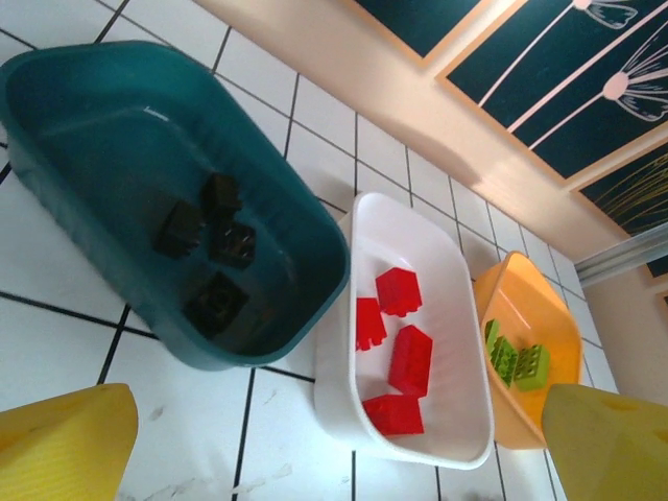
**Question:** The dark teal tub at [95, 116] is to the right of the end effector, true?
**Answer:** nope

**Question:** What left-right shift would put the TCP in line with the white tub at [459, 314]?
**Answer:** right by 13.0 cm

**Question:** What's the depth of the white tub at [459, 314] in this frame?
**Answer:** 42.9 cm

**Question:** need the TCP aimed at the dark teal tub at [95, 116], camera frame up or down?
**Answer:** up

